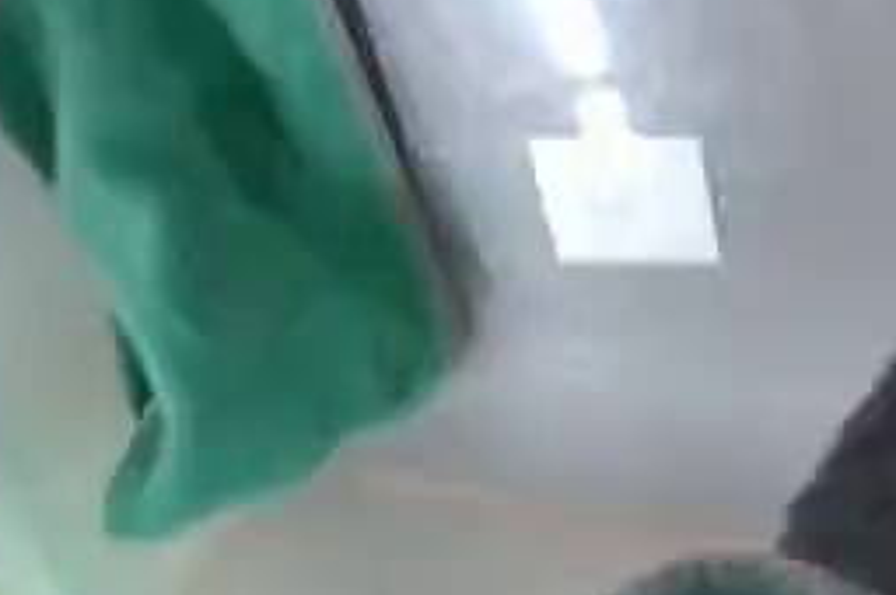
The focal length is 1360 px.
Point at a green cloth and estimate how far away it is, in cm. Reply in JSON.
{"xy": [173, 71], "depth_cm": 31.2}
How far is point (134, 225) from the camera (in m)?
0.314
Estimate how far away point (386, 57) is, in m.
0.329
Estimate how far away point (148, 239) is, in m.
0.314
